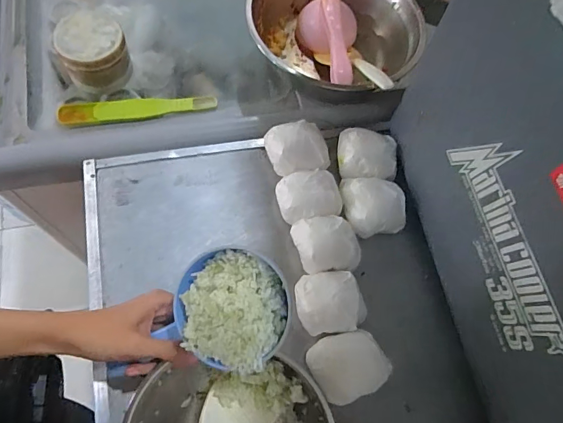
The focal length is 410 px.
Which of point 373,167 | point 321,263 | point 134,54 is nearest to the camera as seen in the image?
point 321,263

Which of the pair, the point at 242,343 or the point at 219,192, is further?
the point at 219,192

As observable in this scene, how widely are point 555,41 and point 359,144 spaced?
0.891 feet

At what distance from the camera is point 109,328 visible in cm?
37.1

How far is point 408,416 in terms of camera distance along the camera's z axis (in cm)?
49.4

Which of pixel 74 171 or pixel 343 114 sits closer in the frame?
pixel 74 171

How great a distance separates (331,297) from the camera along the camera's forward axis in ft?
1.509

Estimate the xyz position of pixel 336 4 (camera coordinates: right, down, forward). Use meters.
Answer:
(0.083, -0.311, 0.622)

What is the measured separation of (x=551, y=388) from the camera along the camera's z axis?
1.468 feet

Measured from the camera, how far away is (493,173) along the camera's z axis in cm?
37.5

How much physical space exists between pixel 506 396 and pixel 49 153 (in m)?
0.638

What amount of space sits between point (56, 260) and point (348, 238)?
4.074 ft

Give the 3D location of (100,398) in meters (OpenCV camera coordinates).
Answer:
(-0.197, 0.203, 0.450)

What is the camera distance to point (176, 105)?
1.973 ft

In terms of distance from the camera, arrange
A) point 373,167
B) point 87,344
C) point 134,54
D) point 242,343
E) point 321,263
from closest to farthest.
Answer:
point 242,343
point 87,344
point 321,263
point 373,167
point 134,54

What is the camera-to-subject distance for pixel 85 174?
1.773 feet

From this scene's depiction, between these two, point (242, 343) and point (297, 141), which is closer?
point (242, 343)

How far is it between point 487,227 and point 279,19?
18.25 inches

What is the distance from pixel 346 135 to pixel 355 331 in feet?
0.845

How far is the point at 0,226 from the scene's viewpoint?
52.60 inches

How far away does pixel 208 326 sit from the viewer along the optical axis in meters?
0.329

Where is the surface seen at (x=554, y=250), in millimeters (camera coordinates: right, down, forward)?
(224, 32, 340)

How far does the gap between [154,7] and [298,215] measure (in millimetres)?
518
